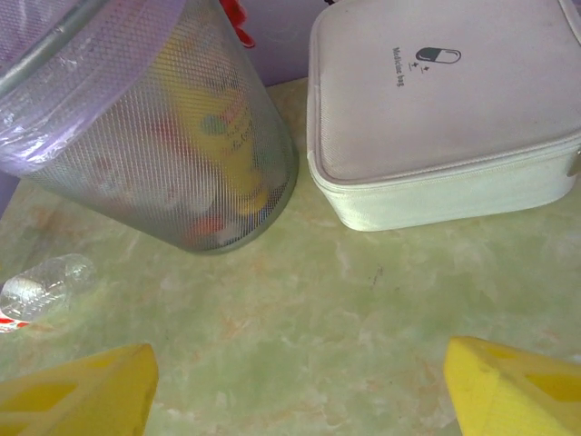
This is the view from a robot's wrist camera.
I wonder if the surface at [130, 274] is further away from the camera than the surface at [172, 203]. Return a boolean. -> true
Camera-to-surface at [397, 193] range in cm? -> 29.1 cm
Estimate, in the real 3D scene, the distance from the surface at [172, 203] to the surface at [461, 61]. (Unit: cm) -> 28.5 cm
